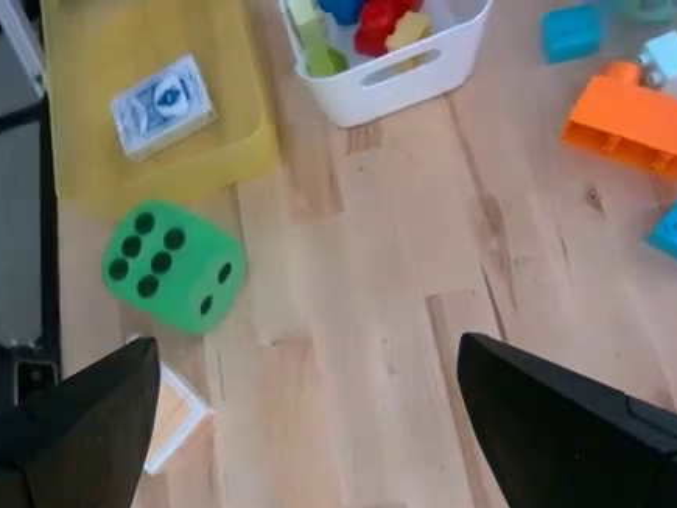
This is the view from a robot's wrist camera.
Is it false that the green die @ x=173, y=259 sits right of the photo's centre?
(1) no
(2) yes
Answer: 2
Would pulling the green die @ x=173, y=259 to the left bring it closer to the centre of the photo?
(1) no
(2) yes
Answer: 1
